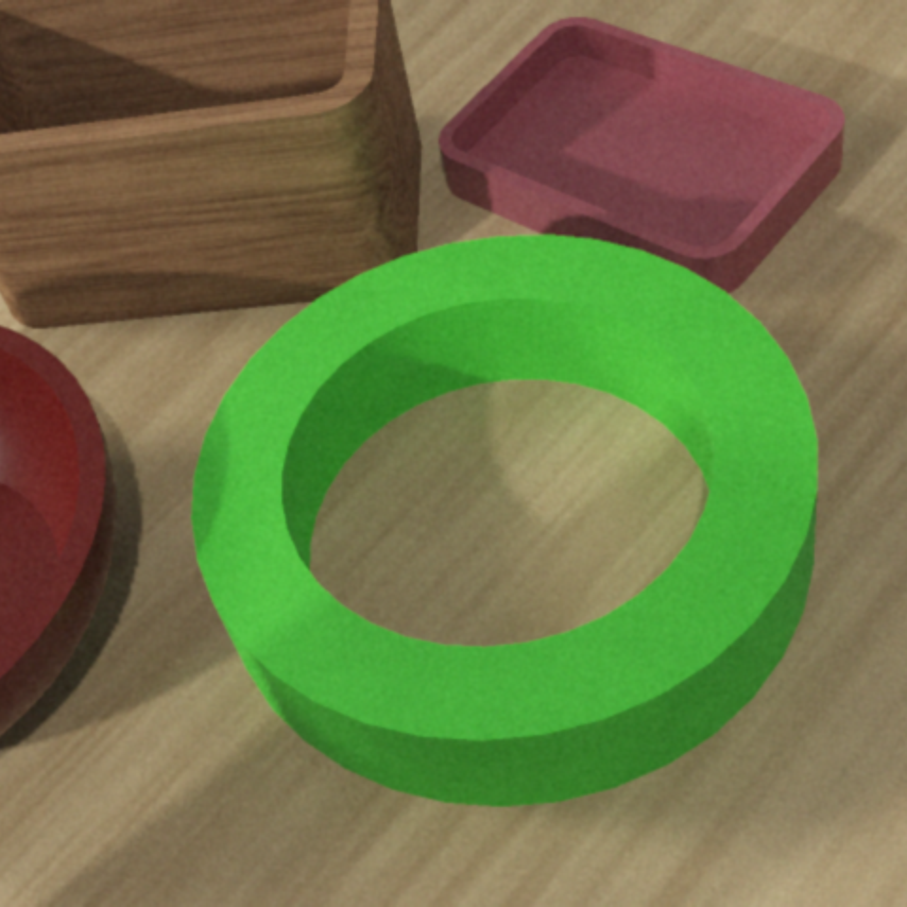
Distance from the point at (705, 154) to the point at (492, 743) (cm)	15.6
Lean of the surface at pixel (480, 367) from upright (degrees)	0
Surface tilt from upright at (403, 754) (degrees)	0
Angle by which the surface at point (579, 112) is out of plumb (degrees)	90
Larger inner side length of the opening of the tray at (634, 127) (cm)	6.9
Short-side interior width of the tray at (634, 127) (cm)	4.6
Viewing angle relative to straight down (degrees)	38
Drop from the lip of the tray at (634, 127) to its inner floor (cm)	0.9
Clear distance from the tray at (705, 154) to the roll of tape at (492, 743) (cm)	1.2
